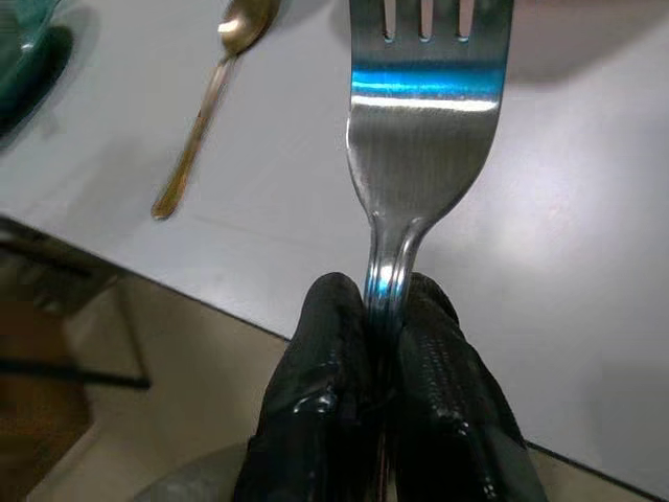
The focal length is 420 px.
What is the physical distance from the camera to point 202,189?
0.24 meters

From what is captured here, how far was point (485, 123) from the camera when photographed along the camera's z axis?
93 millimetres

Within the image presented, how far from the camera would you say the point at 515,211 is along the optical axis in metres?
0.16

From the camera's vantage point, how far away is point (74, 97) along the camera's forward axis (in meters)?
0.38

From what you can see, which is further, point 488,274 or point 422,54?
point 488,274

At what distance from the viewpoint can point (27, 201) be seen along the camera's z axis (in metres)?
0.34

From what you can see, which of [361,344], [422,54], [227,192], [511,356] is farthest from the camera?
[227,192]

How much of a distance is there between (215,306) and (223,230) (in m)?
0.04

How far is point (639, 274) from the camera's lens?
0.432ft

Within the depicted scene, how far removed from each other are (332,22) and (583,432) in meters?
0.24

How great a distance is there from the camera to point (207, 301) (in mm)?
209

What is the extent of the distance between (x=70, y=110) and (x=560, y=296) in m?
0.41

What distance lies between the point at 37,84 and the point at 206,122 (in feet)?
0.94

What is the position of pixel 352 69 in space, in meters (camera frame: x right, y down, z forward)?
(0.005, -0.044, 0.105)

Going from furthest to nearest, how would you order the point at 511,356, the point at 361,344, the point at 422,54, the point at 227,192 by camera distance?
1. the point at 227,192
2. the point at 511,356
3. the point at 422,54
4. the point at 361,344

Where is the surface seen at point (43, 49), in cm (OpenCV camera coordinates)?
(-28.8, -19.7, 41.9)

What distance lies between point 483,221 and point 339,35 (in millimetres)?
150

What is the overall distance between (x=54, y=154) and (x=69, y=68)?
0.12 metres

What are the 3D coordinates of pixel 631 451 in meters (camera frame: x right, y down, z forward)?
(0.081, 0.055, 0.115)

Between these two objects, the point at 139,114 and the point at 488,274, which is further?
the point at 139,114

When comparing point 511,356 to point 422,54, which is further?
point 511,356

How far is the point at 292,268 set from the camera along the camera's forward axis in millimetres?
194

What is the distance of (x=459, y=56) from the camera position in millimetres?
95
